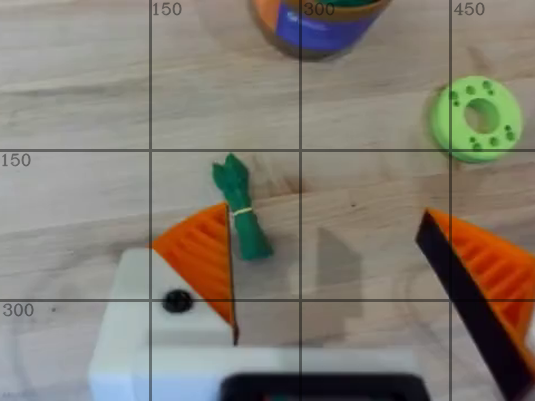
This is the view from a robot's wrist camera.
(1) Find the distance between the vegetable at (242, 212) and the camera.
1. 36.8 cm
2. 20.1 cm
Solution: 1. 36.8 cm
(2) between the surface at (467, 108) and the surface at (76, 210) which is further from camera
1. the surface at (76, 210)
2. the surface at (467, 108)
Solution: 2. the surface at (467, 108)
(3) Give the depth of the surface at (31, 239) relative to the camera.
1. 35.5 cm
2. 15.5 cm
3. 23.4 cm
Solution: 1. 35.5 cm
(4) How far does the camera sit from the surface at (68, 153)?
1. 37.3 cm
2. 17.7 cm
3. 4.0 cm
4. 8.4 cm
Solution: 1. 37.3 cm
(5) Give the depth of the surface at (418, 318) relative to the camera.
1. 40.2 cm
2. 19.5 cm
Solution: 1. 40.2 cm
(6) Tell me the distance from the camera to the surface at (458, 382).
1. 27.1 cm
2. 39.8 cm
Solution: 2. 39.8 cm
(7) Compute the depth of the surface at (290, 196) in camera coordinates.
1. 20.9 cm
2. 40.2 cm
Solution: 2. 40.2 cm
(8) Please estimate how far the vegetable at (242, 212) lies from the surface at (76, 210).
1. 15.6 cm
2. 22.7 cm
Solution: 1. 15.6 cm
